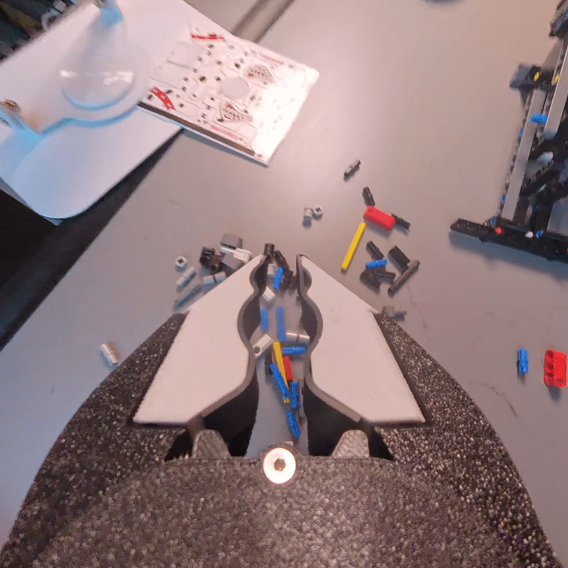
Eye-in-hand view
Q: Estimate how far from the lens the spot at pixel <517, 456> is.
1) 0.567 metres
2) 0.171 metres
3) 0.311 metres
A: 2
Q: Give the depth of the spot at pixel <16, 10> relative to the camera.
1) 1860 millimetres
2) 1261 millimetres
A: 2
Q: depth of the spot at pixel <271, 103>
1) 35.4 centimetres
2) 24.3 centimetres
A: 2
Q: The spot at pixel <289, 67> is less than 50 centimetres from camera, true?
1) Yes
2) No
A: 1
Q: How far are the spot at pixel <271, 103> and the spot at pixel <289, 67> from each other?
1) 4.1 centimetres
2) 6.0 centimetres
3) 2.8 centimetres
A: 1
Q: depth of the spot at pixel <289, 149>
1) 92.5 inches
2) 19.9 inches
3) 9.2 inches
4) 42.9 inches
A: 3
